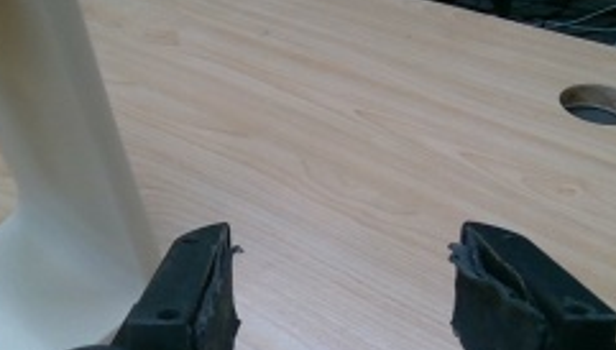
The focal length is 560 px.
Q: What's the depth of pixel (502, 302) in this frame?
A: Approx. 8.3cm.
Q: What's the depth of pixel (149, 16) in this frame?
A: Approx. 50.0cm.
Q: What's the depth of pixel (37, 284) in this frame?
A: Approx. 24.5cm.
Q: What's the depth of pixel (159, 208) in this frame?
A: Approx. 30.2cm.
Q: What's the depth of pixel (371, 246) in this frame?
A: Approx. 27.5cm.
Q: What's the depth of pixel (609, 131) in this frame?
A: Approx. 34.3cm.
